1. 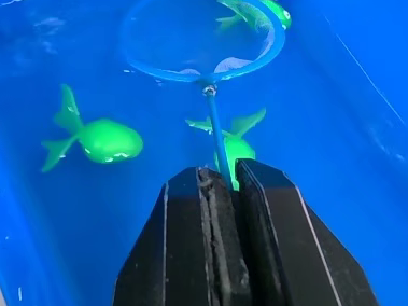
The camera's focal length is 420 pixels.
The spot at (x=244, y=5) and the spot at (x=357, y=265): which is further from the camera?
the spot at (x=244, y=5)
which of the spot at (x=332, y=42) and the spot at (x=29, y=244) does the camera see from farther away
the spot at (x=332, y=42)
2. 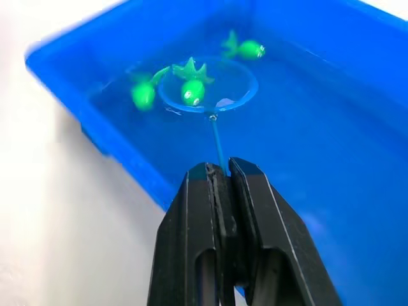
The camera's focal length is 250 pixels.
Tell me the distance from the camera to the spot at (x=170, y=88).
183 mm
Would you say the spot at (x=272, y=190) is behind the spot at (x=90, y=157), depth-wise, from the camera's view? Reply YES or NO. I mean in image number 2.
NO
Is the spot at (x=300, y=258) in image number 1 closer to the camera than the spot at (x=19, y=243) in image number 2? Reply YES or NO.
YES
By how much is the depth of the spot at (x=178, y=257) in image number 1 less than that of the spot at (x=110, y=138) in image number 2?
68 mm
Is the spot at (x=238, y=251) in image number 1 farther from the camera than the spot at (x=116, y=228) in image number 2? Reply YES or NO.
NO
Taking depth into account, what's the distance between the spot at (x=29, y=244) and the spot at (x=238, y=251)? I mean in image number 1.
69 mm
